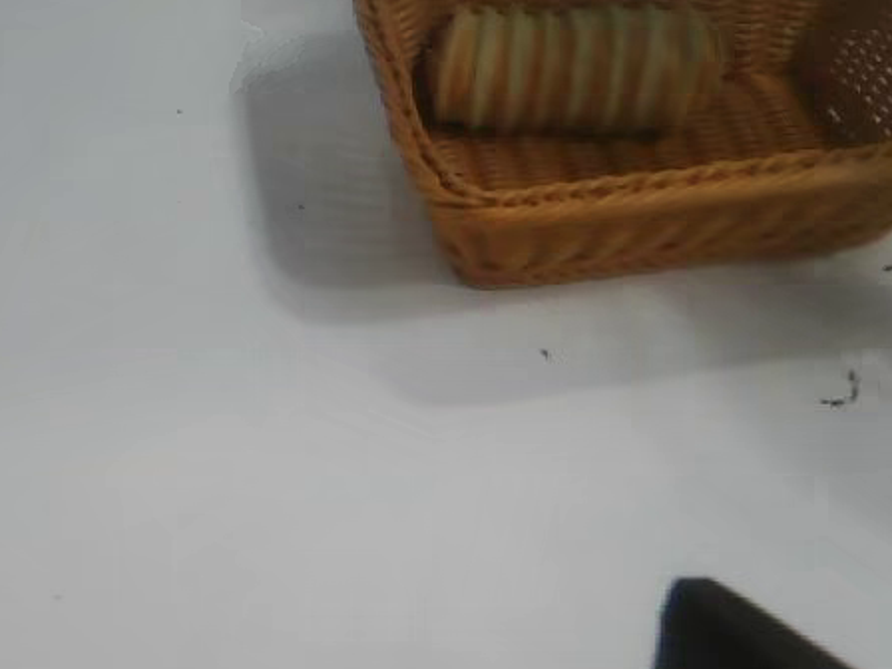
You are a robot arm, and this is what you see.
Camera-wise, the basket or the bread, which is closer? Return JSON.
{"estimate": "basket"}
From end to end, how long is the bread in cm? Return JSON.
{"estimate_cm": 13.7}
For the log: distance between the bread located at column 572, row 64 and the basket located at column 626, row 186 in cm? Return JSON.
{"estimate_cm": 11.5}
